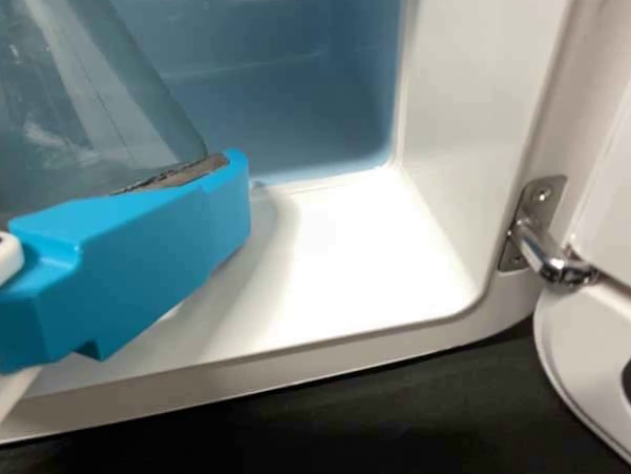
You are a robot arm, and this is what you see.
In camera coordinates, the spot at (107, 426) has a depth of sixteen centimetres.
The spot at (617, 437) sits thirteen centimetres from the camera.
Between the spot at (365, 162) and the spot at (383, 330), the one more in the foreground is the spot at (383, 330).
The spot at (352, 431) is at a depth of fifteen centimetres.
